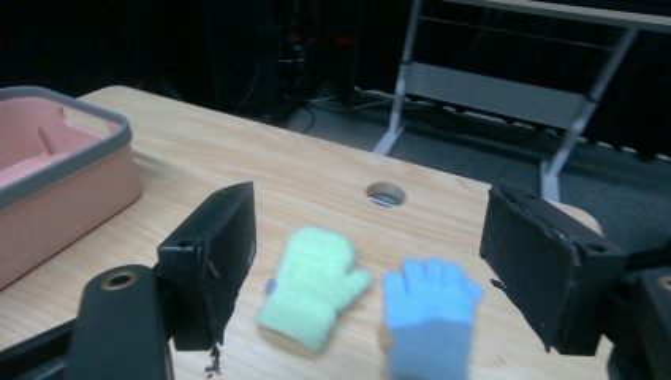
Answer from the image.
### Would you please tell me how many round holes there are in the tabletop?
One hole

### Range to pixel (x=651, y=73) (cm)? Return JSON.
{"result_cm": 155}

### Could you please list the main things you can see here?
There is a pink bin with a grey rim, a pale green mitten, a blue glove, a wooden table with a round hole, and black gripper jaws.

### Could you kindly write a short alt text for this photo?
A robot gripper reaches over a wooden table with colourful handwear lying on it.

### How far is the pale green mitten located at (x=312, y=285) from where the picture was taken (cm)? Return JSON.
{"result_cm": 29}

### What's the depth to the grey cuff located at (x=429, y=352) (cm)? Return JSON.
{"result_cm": 26}

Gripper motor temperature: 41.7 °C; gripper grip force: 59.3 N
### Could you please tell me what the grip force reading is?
59.3 N

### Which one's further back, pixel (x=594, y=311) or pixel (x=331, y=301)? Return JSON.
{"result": "pixel (x=331, y=301)"}

